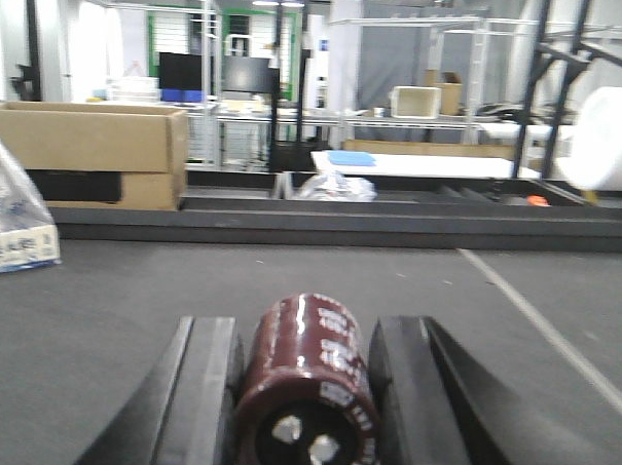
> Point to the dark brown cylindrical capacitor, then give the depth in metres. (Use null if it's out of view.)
(305, 386), 0.103 m
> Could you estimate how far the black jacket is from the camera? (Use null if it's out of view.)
null
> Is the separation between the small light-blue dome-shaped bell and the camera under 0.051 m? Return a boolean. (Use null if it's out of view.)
null
